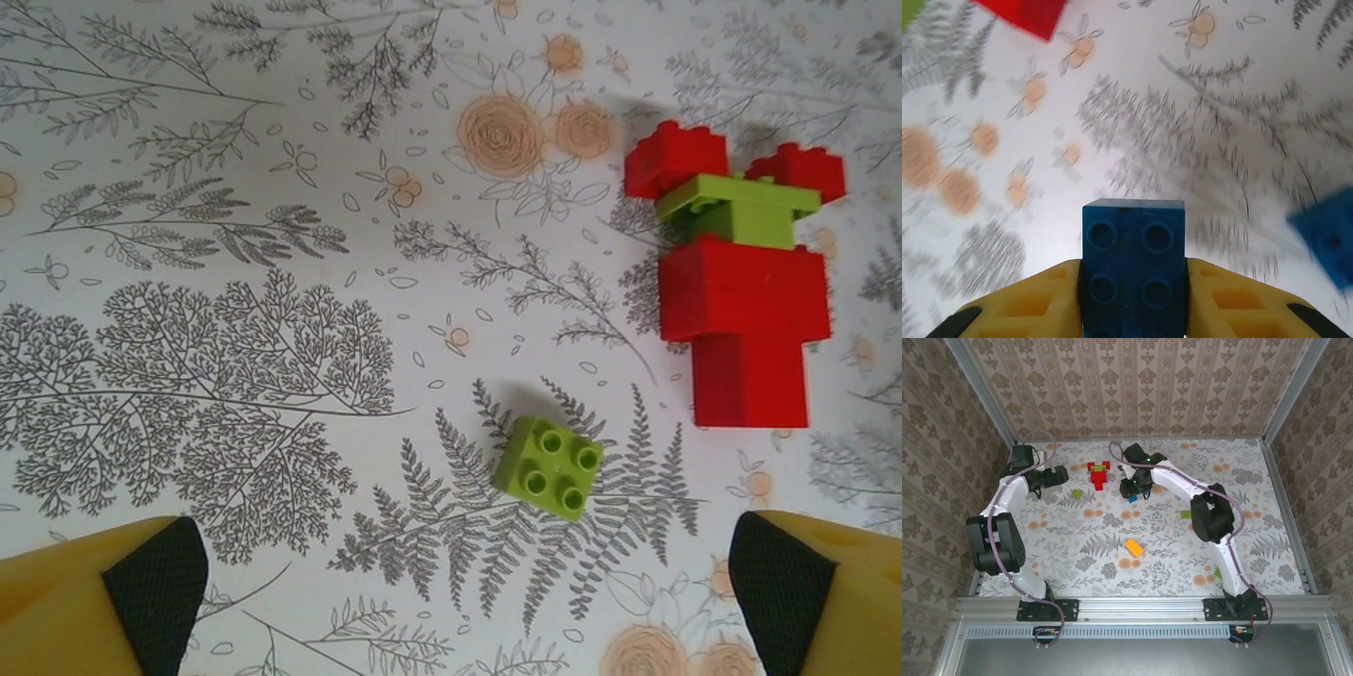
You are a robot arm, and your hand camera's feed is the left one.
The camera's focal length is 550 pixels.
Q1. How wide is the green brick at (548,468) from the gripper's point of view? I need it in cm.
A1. 3.6

